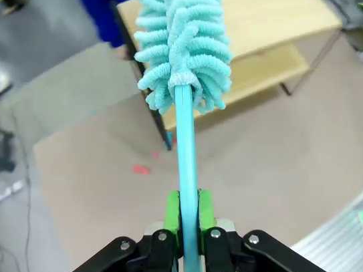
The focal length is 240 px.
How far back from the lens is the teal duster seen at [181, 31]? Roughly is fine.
128 millimetres
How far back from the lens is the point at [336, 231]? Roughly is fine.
699 millimetres
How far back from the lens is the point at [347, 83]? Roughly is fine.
709 millimetres
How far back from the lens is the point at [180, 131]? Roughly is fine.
131 millimetres
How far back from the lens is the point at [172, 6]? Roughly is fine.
128 millimetres
